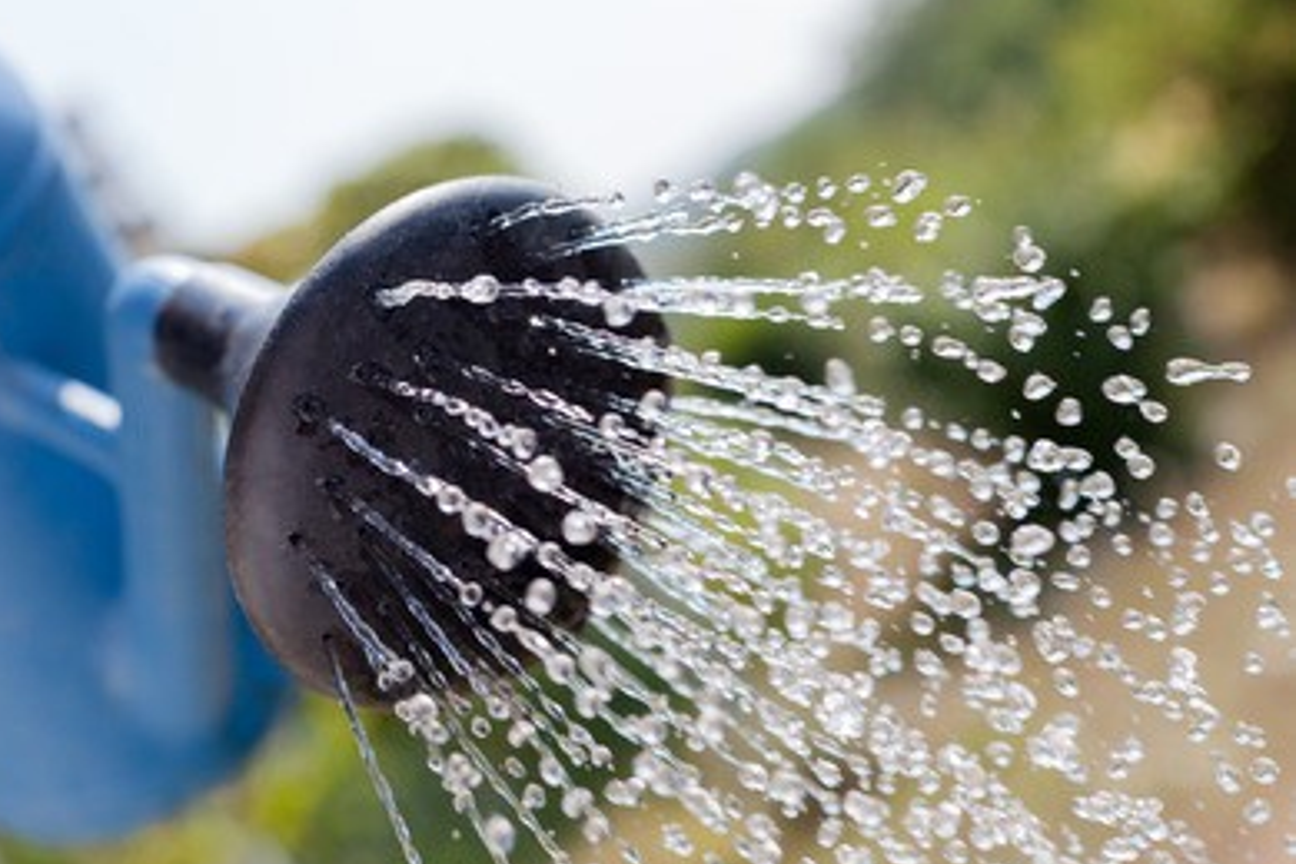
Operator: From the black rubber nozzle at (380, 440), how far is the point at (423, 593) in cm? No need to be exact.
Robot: 3 centimetres
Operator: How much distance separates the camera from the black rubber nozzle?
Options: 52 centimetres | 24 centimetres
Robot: 52 centimetres
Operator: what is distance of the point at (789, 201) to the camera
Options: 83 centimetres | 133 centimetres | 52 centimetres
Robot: 52 centimetres
